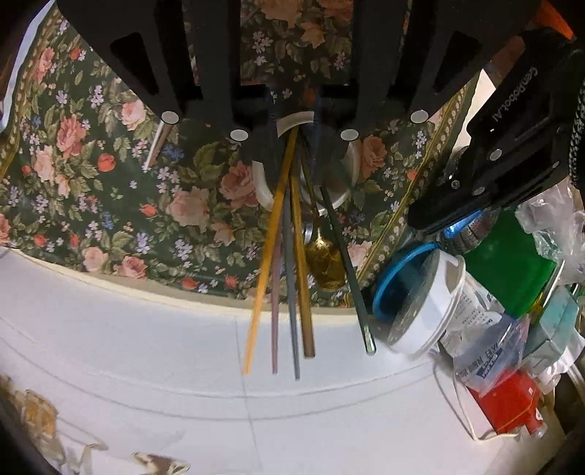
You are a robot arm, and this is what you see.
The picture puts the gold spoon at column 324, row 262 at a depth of 17 cm.
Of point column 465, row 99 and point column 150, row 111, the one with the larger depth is point column 465, row 99.
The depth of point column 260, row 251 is 31 cm.
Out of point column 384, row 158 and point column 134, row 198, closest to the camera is point column 134, row 198.
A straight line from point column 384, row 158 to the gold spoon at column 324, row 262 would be 20 cm long.
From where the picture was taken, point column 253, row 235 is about 30 cm away.
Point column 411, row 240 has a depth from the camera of 36 cm.
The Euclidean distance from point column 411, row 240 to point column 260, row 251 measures 26 cm.
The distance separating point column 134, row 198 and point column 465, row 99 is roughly 55 cm.
